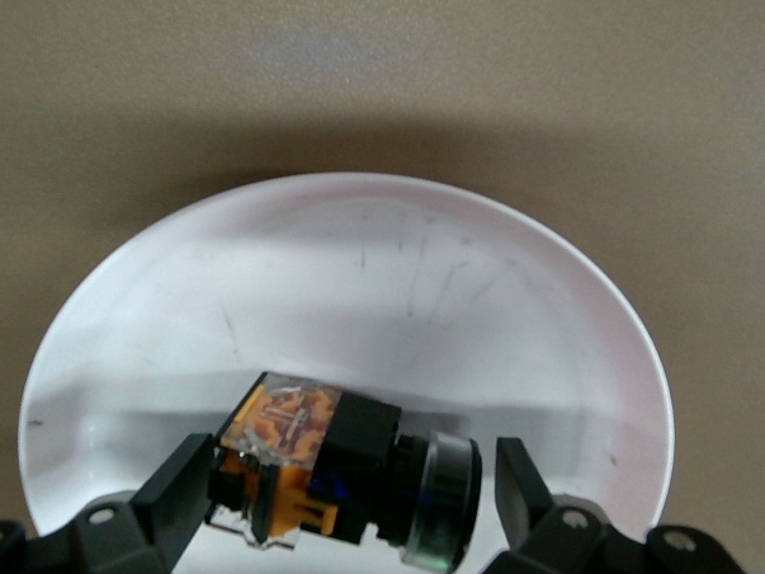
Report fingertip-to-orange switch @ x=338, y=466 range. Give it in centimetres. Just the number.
4
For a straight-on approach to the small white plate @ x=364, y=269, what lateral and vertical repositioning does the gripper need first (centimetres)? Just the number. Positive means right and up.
0, 6
